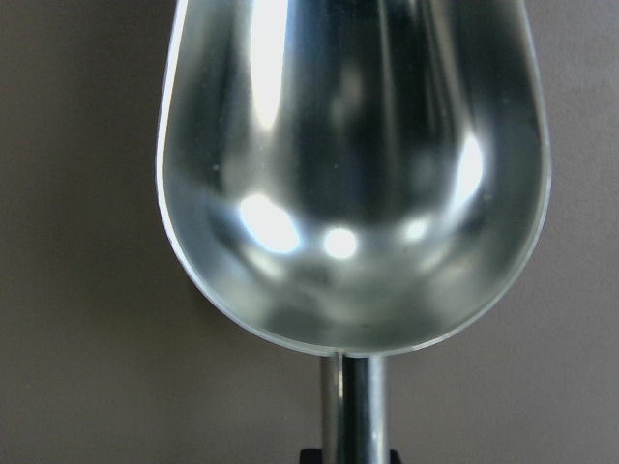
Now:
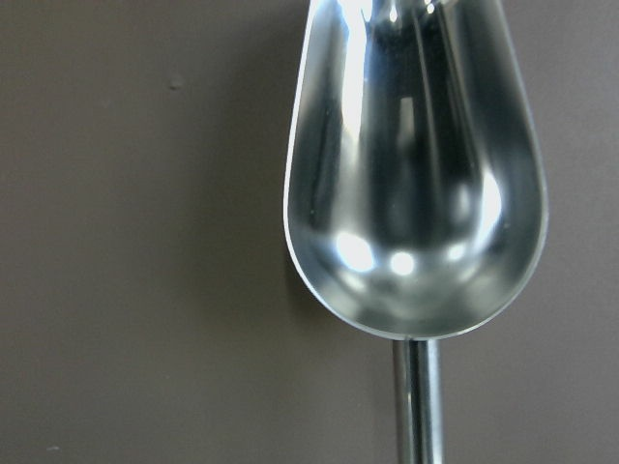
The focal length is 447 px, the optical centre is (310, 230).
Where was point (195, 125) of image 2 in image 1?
[52, 57]
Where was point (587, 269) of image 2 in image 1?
[561, 255]
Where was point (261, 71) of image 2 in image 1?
out of view
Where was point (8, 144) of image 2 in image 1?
out of view
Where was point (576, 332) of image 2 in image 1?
[545, 330]
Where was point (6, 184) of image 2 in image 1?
out of view
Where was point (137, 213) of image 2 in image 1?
out of view
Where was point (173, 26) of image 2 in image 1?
out of view
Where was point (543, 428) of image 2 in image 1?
[501, 443]
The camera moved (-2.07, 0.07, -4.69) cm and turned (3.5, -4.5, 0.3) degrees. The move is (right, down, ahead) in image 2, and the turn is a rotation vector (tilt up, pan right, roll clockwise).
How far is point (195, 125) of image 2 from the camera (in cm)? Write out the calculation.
Same point in image 1: (52, 57)
Lens distortion: small
Corrected for the turn = (52, 57) rotated by (-3.5, 4.5, -0.3) degrees = (101, 95)
Disparity in x = 101 - 195 = -94 px
Pixels from centre = 101 - 310 = -209 px
Depth = (focal length * move right - pixels from centre * move ahead) / disparity = (447 * (-2.07) - (-209) * (-4.69)) / (-94) = (-925.29 - 980.21) / (-94) = -1905.5 / (-94) = 20.3 cm
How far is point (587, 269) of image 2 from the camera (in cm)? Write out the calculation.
Same point in image 1: (561, 255)
Lens distortion: small
Corrected for the turn = (561, 255) rotated by (-3.5, 4.5, -0.3) degrees = (611, 283)
Disparity in x = 611 - 587 = 24 px
Pixels from centre = 611 - 310 = 301 px
Depth = (focal length * move right - pixels from centre * move ahead) / disparity = (447 * (-2.07) - 301 * (-4.69)) / 24 = (-925.29 - (-1411.69)) / 24 = 486.4 / 24 = 20.3 cm
